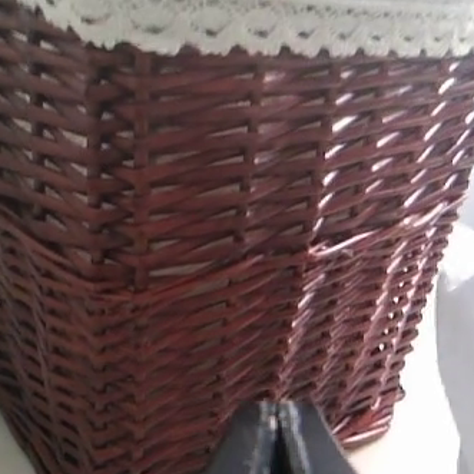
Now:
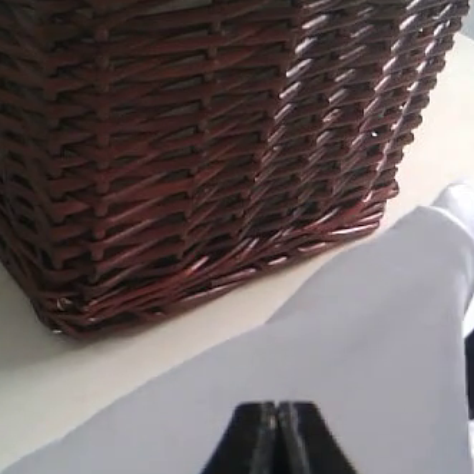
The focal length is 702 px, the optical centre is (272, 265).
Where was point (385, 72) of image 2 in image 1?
[379, 304]
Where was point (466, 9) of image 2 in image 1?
[445, 243]
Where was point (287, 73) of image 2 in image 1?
[293, 323]
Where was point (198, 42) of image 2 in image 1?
[218, 313]
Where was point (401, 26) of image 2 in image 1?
[388, 269]
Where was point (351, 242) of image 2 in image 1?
[365, 447]
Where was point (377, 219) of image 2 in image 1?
[387, 422]
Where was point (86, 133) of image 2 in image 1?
[126, 392]
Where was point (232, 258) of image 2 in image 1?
out of view
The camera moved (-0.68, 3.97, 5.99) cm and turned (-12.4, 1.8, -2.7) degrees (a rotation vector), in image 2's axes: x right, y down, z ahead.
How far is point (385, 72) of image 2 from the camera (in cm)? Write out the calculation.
Same point in image 1: (379, 304)
Lens distortion: small
With the camera's turn undone = (379, 304) rotated by (12.4, -1.8, 2.7) degrees = (359, 156)
Parallax in y = 156 - 72 = 84 px
Pixels from centre = 156 - 265 = -109 px
Depth = (focal length × move down - pixels from centre × move ahead) / parallax = (702 × 3.97 - (-109) × 5.99) / 84 = (2786.94 - (-652.91)) / 84 = 3439.85 / 84 = 41.0 cm
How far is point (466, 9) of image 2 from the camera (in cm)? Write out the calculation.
Same point in image 1: (445, 243)
Lens distortion: small
With the camera's turn undone = (445, 243) rotated by (12.4, -1.8, 2.7) degrees = (431, 96)
Parallax in y = 96 - 9 = 87 px
Pixels from centre = 96 - 265 = -169 px
Depth = (focal length × move down - pixels from centre × move ahead) / parallax = (702 × 3.97 - (-169) × 5.99) / 87 = (2786.94 - (-1012.31)) / 87 = 3799.25 / 87 = 43.7 cm
